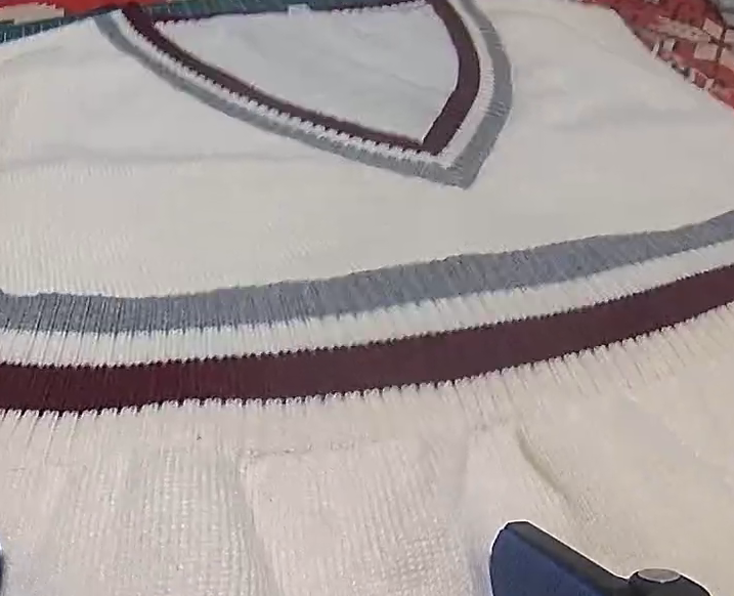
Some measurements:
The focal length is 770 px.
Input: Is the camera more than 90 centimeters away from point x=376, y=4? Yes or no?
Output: No.
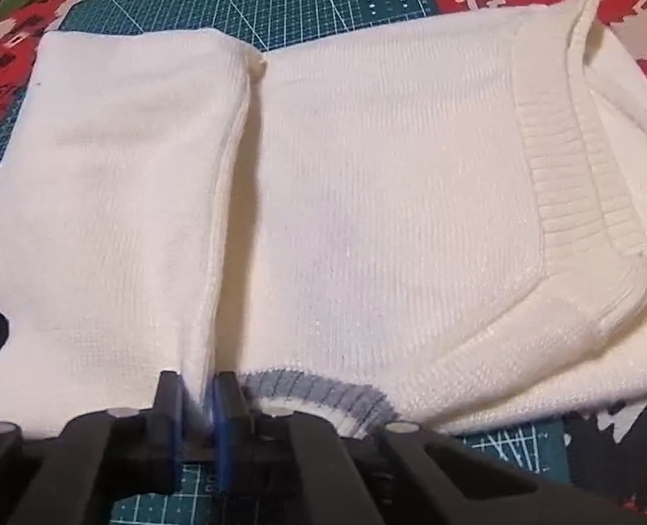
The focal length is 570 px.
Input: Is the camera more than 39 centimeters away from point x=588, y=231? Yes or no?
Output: No.
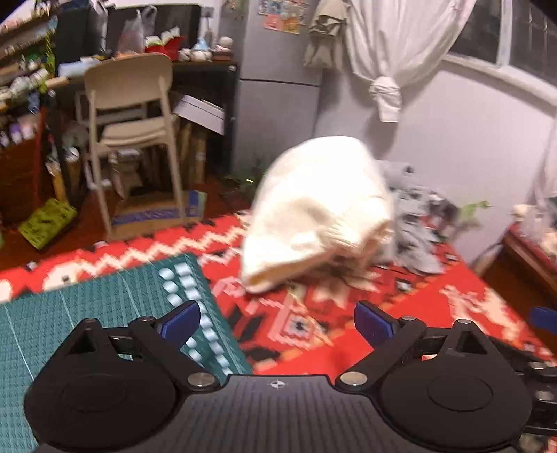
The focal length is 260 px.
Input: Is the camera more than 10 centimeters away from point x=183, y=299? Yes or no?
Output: Yes.
